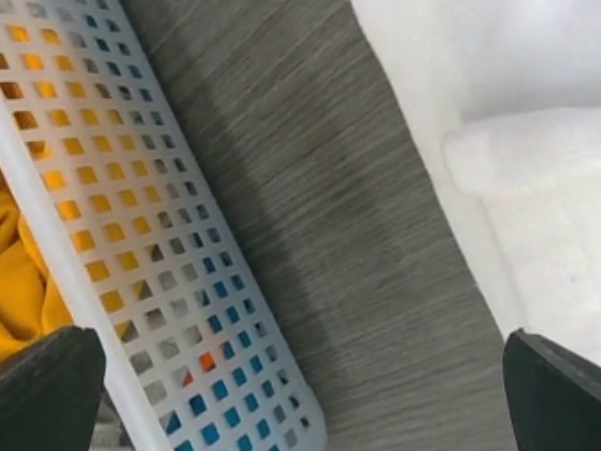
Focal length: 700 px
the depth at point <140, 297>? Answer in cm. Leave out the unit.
23.2

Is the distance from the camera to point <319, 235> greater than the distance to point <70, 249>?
Yes

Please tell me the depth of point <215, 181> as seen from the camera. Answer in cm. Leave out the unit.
30.7

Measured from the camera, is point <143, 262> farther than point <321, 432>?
No

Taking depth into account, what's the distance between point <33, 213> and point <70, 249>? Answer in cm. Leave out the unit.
1.5

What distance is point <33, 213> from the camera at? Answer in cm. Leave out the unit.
20.5

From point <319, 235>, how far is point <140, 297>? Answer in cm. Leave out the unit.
7.9

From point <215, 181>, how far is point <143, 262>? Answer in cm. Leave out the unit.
7.9

